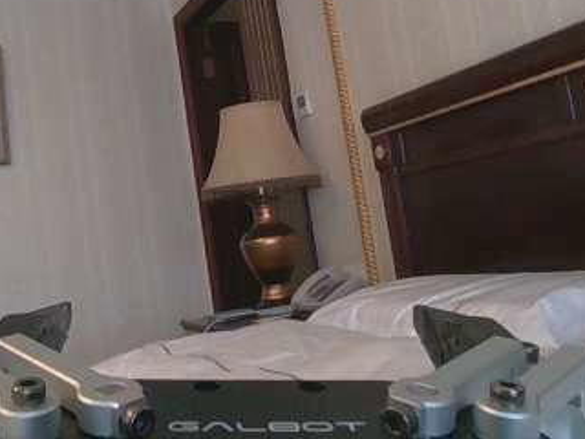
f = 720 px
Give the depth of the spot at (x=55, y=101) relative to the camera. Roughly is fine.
roughly 355 cm
